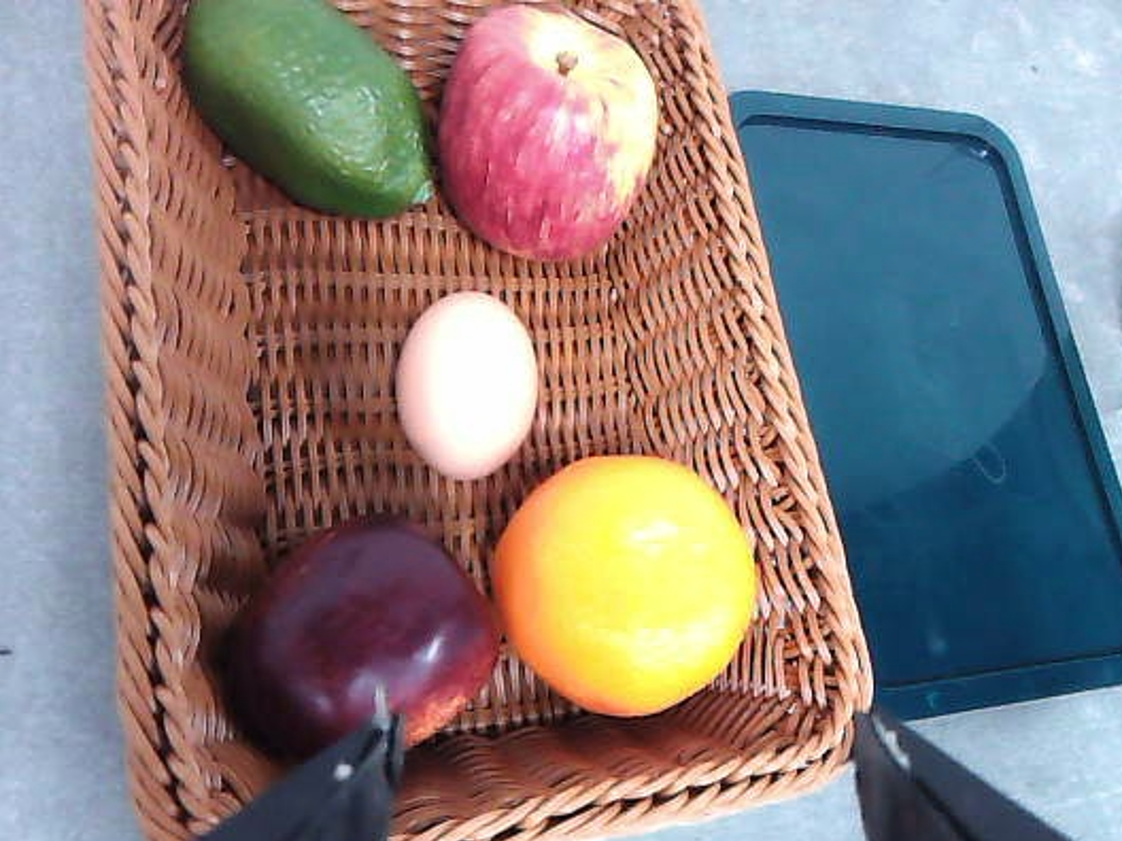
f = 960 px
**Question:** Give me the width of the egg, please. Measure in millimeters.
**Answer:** I'd say 43mm.

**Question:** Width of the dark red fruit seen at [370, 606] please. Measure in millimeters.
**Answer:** 64mm or so.

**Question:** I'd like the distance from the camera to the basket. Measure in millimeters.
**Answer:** It's about 312mm away.

